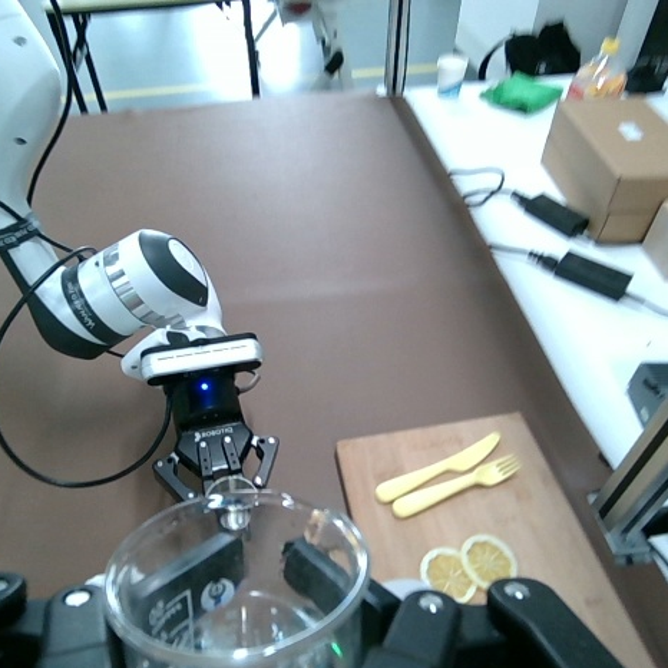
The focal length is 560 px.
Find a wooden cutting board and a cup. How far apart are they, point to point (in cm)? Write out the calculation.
Wooden cutting board: at (526, 512), depth: about 60.9 cm
Cup: at (237, 588), depth: about 13.5 cm
Gap across the image: about 28.8 cm
Depth gap = 60.9 - 13.5 = 47.4 cm
Straight-line distance = sqrt(gap across the image^2 + depth gap^2) = sqrt(28.8^2 + 47.4^2) = 55.5 cm
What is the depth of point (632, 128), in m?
0.986
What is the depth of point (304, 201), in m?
1.090
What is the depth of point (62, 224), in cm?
106.1
